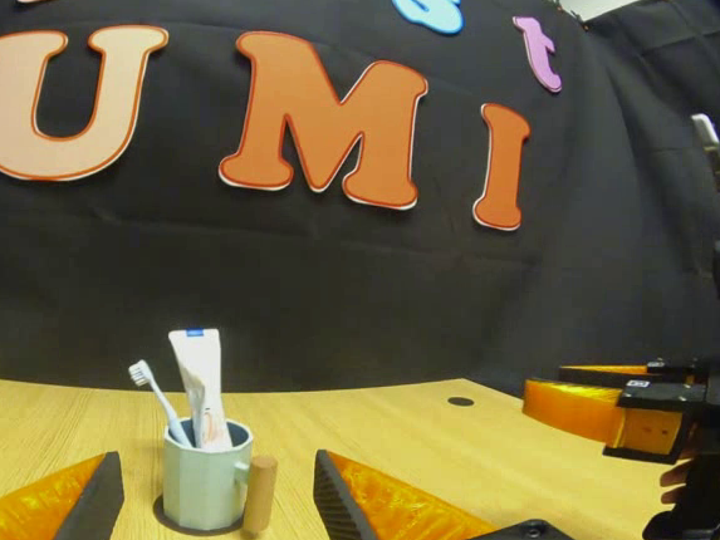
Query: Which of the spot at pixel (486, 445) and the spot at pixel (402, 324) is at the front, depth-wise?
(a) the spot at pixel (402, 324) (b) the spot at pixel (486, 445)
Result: b
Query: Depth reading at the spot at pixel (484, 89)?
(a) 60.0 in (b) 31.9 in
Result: b
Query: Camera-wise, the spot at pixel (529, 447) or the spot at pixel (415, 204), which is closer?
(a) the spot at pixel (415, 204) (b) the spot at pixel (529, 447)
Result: b
